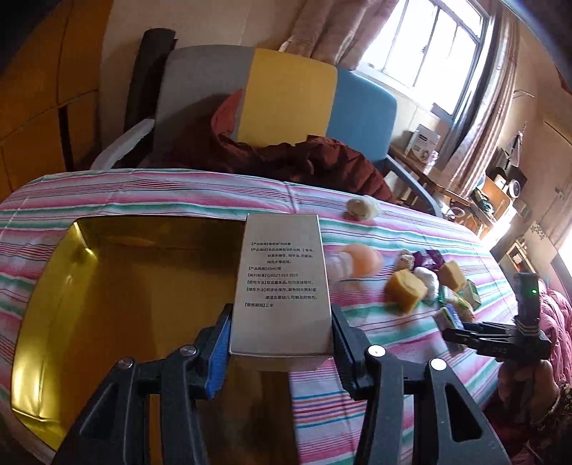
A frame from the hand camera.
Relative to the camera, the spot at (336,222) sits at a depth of 40.3 centimetres.
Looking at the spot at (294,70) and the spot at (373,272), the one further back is the spot at (294,70).
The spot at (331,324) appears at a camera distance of 10.1 centimetres.
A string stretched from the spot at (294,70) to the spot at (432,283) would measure 92.3 centimetres.
